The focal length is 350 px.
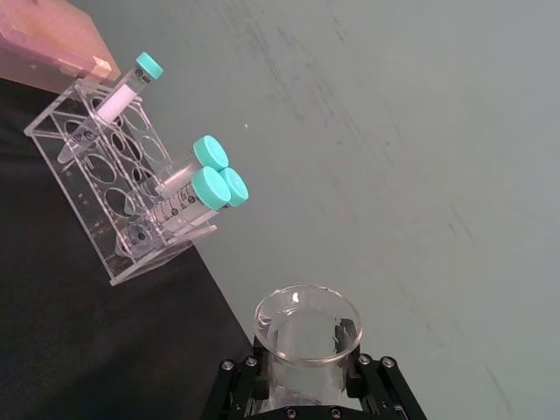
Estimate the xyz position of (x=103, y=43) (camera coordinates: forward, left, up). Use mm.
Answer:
(379, 195, 186)

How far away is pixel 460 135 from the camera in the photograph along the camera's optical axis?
1.890 feet

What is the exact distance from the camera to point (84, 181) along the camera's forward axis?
0.990ft

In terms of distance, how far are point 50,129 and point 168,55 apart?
46.4 centimetres

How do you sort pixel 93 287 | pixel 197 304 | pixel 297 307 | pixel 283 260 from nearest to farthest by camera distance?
pixel 297 307 → pixel 93 287 → pixel 197 304 → pixel 283 260

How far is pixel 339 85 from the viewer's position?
624 millimetres

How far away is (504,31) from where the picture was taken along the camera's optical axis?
53.7 cm

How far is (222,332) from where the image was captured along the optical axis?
0.382 metres

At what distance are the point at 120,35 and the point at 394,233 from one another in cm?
70.9

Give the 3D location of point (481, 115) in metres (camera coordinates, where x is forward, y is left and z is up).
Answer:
(0.563, -0.333, 0.156)

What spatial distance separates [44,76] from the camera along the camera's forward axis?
1.057ft

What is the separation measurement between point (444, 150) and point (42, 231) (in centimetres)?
57.9

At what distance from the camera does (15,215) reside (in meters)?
0.255

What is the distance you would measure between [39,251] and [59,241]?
0.019 m

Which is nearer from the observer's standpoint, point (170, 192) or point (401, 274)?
point (170, 192)

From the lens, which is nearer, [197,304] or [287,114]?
[197,304]

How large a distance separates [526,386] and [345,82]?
0.627 m

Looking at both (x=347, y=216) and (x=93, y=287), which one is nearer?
(x=93, y=287)

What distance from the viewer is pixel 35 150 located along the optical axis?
30.0 cm

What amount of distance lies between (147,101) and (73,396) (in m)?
0.648

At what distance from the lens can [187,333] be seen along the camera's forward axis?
0.340m

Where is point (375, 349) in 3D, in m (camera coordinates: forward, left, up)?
(0.672, -0.188, -0.272)

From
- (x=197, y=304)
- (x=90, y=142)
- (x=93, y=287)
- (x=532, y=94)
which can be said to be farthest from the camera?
(x=532, y=94)
